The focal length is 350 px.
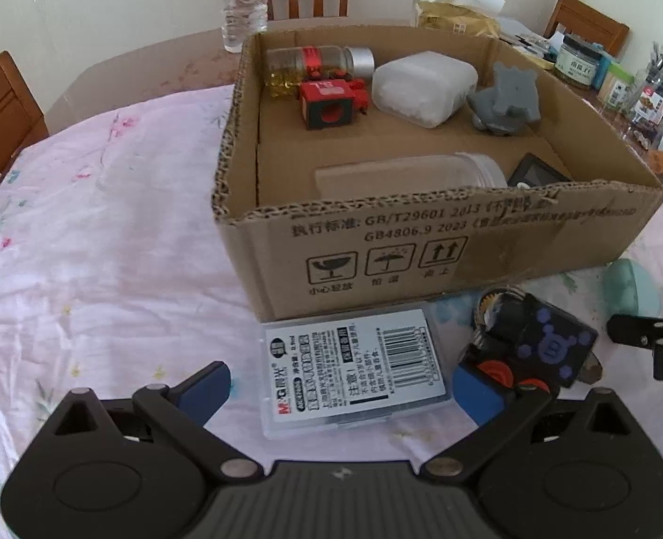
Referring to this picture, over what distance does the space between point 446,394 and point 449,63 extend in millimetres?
261

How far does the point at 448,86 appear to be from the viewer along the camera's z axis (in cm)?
23.0

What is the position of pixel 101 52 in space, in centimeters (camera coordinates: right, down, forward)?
(-83.9, -79.8, 87.8)

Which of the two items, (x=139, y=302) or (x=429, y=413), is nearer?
(x=429, y=413)

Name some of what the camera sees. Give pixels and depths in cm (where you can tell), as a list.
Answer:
- round teal case (629, 289): 15.9 cm
- white container (423, 90): 23.4 cm
- cardboard box (439, 258): 14.8 cm
- label (353, 373): 14.9 cm
- gold-filled bottle (317, 63): 25.0 cm
- clear jar (411, 176)

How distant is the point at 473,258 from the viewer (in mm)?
152

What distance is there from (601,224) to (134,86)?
0.507m

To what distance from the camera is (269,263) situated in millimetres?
129

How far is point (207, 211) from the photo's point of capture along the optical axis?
0.711ft

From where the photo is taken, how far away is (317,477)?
56 millimetres

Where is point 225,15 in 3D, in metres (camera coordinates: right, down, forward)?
(-0.141, -0.336, 0.355)

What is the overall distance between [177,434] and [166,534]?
32 mm

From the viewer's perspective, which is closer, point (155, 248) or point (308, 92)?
point (155, 248)

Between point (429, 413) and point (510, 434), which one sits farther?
point (429, 413)

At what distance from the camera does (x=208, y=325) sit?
0.561ft

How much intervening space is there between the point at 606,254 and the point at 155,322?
0.912 ft

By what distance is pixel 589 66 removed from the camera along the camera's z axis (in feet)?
1.210

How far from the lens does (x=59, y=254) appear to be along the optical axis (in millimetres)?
194
